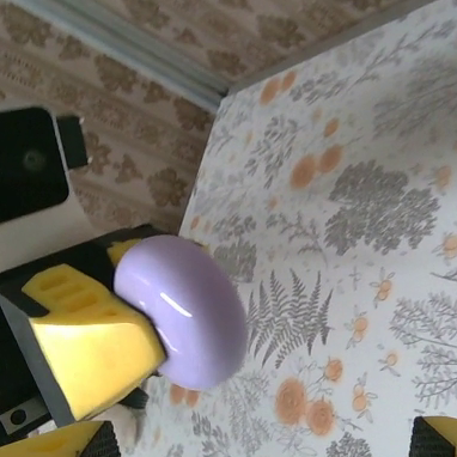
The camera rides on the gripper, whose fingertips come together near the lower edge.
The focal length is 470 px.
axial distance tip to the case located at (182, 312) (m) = 0.038
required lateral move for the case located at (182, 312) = left
